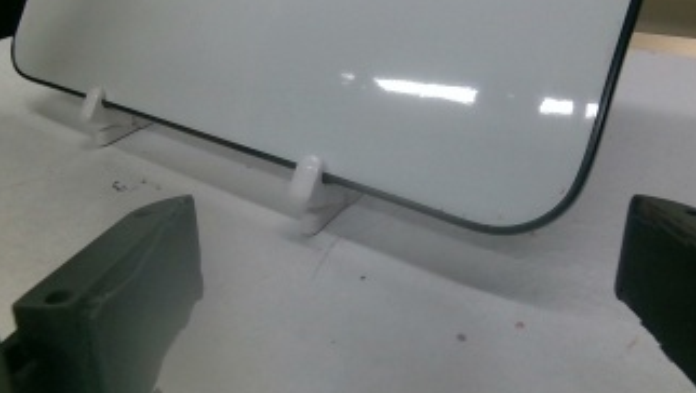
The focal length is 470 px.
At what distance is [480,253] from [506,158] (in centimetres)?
4.7

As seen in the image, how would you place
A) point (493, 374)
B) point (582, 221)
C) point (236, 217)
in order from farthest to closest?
point (236, 217)
point (582, 221)
point (493, 374)

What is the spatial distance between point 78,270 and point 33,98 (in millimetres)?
379

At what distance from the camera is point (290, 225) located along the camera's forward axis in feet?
0.732

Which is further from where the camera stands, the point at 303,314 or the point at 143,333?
the point at 303,314

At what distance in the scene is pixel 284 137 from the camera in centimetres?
21.5

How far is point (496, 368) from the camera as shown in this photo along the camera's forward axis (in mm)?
156

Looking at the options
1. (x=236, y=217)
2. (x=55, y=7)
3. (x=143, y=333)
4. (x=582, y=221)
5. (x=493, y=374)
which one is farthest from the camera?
(x=55, y=7)

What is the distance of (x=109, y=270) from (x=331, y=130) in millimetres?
144

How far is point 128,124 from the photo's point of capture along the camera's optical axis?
305 mm

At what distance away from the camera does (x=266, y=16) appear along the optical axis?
22.7 centimetres

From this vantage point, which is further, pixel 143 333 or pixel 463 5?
pixel 463 5

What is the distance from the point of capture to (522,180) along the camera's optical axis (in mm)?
165

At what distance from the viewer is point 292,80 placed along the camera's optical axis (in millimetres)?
215

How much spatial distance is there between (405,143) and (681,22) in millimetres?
1399

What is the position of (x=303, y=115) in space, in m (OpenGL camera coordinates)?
(-0.020, 0.036, -0.211)

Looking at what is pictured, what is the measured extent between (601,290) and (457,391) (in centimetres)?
7.1

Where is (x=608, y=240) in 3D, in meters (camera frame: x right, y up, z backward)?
(0.110, -0.019, -0.195)

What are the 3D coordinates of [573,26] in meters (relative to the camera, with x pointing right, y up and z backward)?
(0.080, 0.060, -0.160)

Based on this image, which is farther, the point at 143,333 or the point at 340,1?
the point at 340,1

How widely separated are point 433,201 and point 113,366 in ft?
0.436

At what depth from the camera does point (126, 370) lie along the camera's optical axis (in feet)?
0.225

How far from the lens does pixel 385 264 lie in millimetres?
197
